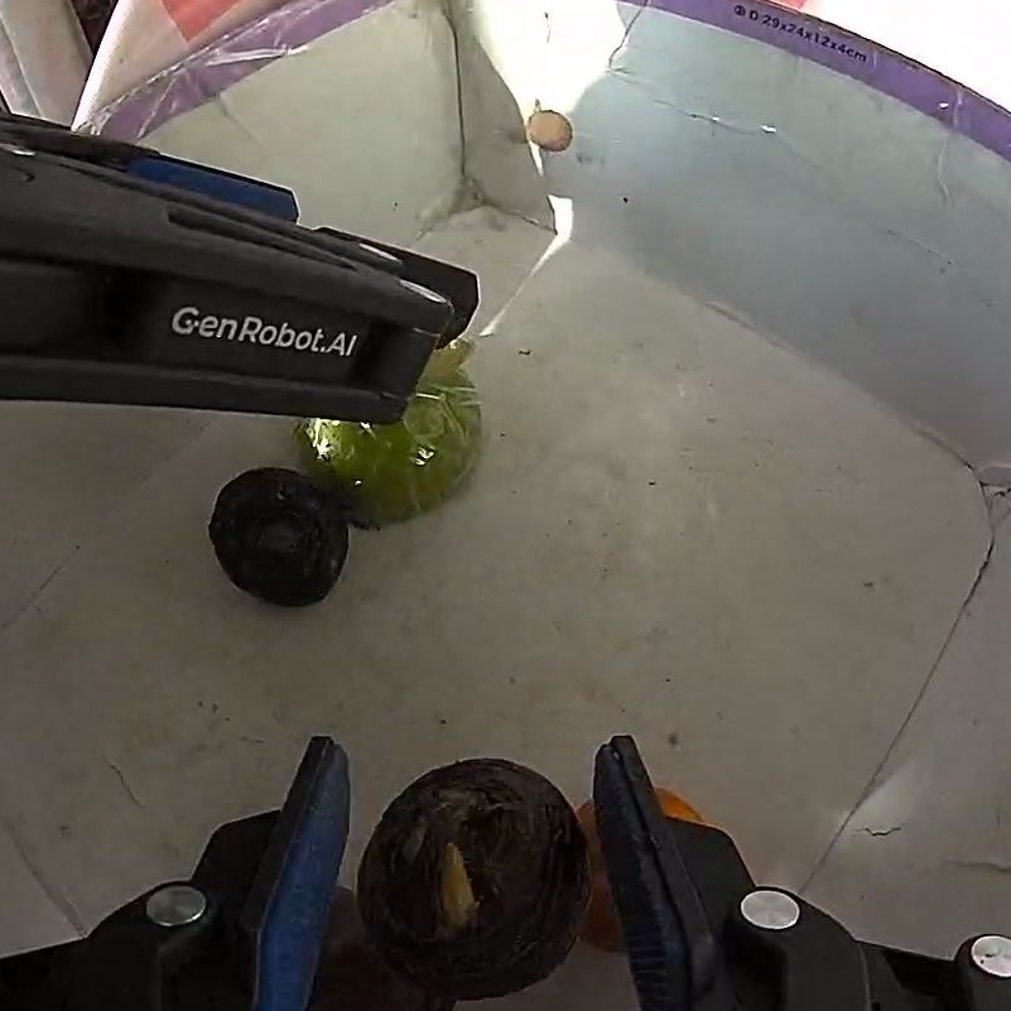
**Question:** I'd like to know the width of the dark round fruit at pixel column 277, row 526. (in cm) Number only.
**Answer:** 4.1

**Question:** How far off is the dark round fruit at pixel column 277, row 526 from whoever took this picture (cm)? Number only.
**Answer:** 21.2

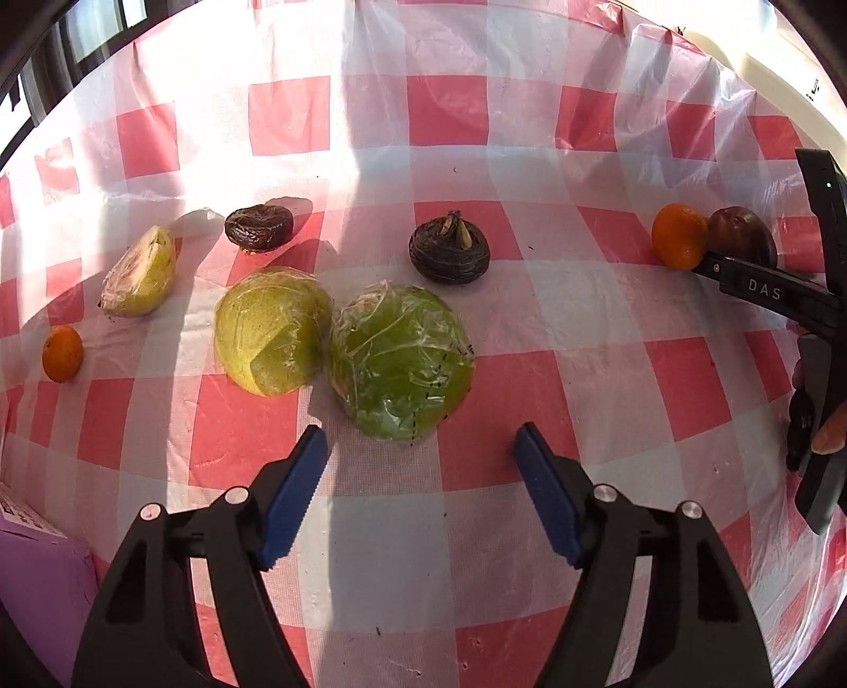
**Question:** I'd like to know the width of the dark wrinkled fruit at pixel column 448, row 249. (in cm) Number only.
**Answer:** 3.7

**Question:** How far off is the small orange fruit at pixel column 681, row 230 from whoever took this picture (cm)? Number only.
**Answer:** 14.6

